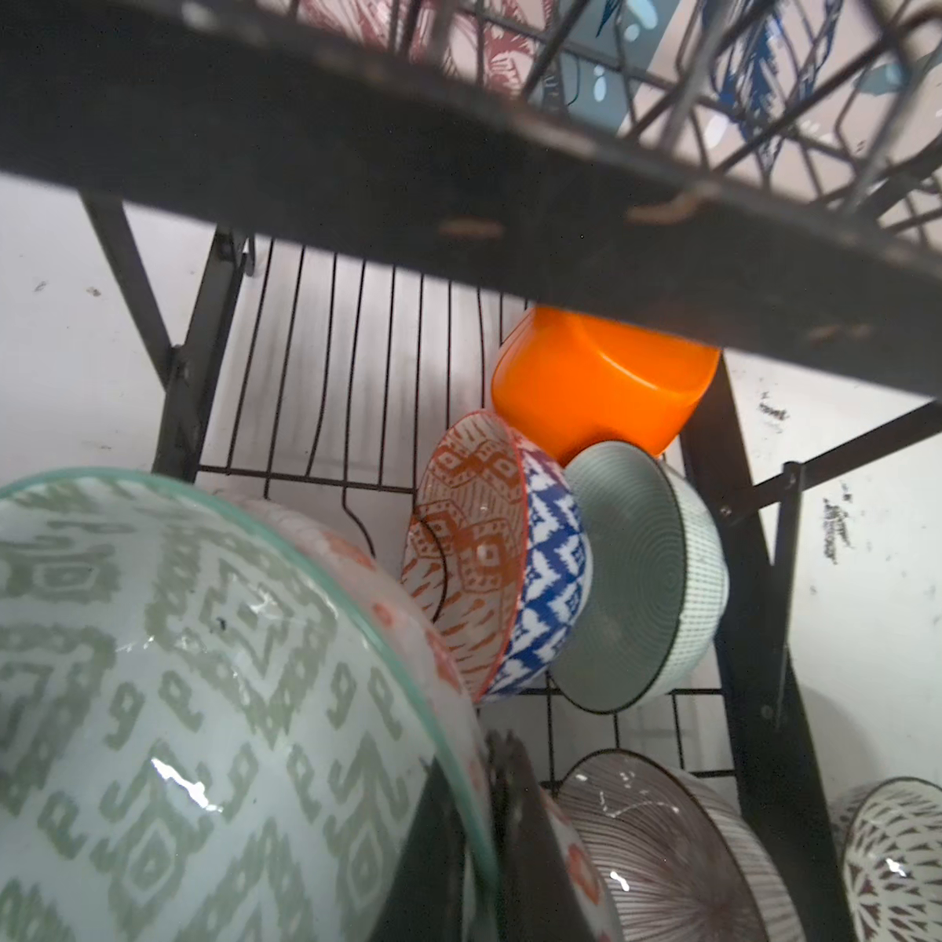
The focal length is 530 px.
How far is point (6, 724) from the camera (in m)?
0.11
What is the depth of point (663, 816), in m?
0.20
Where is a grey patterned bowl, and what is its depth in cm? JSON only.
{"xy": [931, 885], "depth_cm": 27.4}
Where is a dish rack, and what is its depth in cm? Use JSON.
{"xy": [790, 210], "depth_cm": 5.0}
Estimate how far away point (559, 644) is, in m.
0.19
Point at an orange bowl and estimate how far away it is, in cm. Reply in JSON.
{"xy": [596, 381], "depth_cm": 24.7}
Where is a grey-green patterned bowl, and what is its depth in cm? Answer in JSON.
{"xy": [162, 750], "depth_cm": 12.8}
